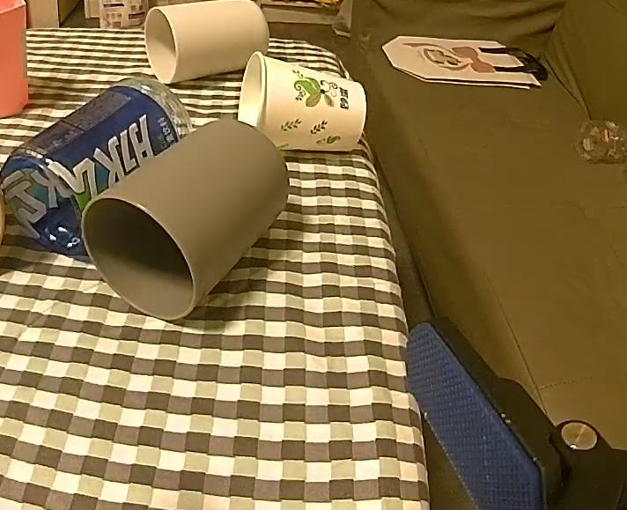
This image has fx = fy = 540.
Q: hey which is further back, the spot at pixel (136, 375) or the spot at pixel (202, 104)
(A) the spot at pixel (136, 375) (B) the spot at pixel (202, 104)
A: (B)
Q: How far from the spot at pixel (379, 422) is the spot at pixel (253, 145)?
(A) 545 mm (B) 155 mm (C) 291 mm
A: (B)
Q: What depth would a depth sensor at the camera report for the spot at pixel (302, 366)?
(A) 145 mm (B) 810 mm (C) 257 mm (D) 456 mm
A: (C)
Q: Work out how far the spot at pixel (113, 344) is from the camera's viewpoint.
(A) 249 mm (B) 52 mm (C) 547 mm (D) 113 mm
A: (A)
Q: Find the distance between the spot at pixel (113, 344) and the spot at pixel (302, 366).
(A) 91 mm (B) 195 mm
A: (A)
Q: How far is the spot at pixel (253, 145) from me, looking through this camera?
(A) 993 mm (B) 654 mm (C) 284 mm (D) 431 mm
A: (C)
